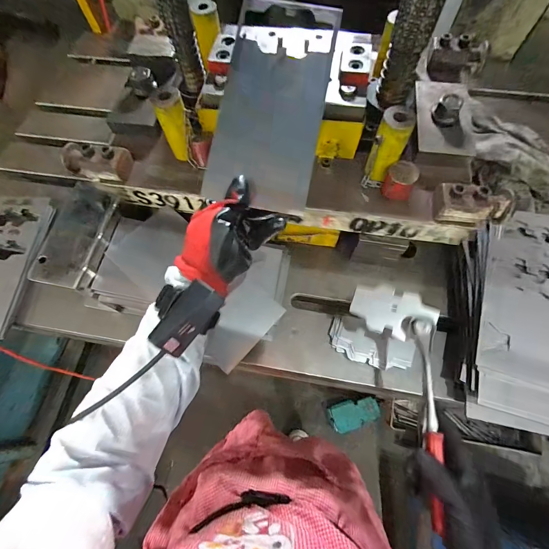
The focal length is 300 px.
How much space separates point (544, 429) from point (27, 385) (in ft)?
4.79

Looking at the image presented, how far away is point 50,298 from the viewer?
543 mm

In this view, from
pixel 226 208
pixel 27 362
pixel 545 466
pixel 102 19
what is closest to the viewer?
pixel 226 208

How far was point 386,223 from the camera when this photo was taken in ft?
1.41

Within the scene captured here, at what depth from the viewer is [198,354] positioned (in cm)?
31.6

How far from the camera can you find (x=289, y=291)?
51.2 centimetres

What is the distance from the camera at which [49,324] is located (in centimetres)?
55.5

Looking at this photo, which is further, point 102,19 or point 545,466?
point 545,466

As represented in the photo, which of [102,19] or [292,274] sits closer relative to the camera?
[292,274]

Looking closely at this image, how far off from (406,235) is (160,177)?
372 millimetres

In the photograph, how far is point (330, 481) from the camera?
1.403ft

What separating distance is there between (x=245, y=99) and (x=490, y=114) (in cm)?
56.2

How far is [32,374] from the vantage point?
110.2 centimetres

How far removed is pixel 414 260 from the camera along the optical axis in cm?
53.7

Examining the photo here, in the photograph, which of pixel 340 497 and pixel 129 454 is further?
pixel 340 497

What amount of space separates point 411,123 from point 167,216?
14.46 inches

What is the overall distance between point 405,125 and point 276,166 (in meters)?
0.17

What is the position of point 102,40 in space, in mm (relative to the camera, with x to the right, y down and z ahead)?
(-507, -690, 879)

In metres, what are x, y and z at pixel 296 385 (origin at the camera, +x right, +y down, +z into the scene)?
(0.099, 0.505, 1.352)

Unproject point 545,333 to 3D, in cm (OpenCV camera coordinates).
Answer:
(38.0, 8.2, 41.7)

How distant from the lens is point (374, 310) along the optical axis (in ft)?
1.30

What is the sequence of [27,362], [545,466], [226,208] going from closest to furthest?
[226,208] → [27,362] → [545,466]

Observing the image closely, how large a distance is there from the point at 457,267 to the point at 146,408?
0.49 metres
